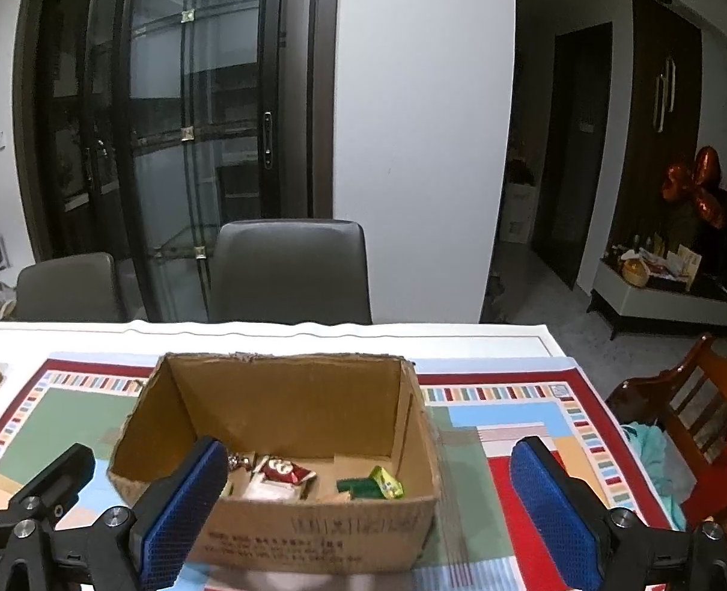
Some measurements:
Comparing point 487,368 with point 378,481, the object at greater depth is point 487,368.
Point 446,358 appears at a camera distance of 56.6 cm.
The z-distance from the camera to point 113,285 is 69.9 cm.
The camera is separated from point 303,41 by 107.3 cm.
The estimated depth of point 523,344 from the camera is 60.2 cm.
